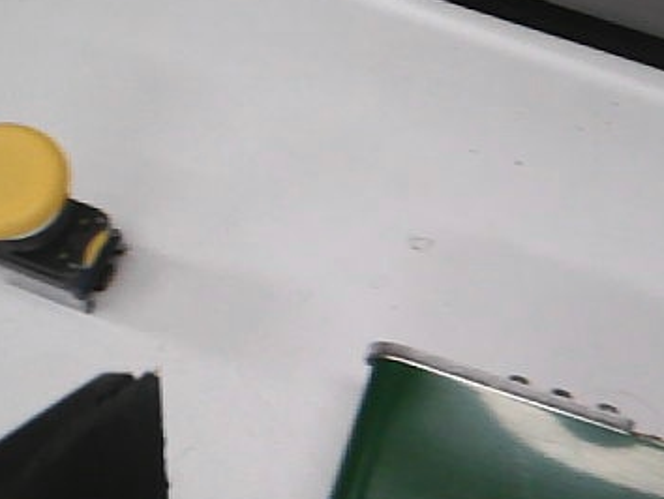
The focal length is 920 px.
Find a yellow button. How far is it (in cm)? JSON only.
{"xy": [4, 173], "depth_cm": 28.0}
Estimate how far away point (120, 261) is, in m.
0.350
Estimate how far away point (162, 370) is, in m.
0.335
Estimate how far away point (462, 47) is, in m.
0.411
